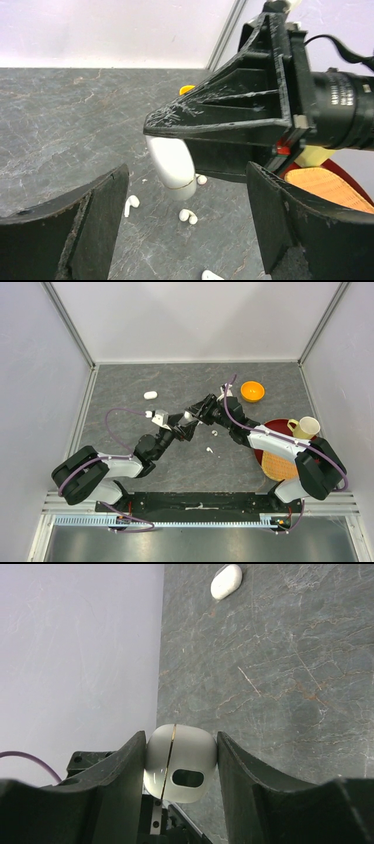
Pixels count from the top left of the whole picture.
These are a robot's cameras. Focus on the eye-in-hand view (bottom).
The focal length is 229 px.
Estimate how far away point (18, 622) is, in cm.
56.3
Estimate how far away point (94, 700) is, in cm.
67.1
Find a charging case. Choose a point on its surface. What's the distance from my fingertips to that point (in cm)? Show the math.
Where the fingertips would meet: pixel (183, 736), depth ≈ 14.9 cm
Charging case: pixel (178, 766), depth ≈ 13.5 cm
Forward = object depth - fingertip depth = 13.5 - 14.9 = -1.4 cm
Right of the fingertips ≈ -0.2 cm
Down from the fingertips ≈ 1.6 cm
Distance = √(forward² + right² + down²) = √((-1.4)² + (-0.2)² + 1.6²) = 2.1 cm
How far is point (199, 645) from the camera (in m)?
0.473
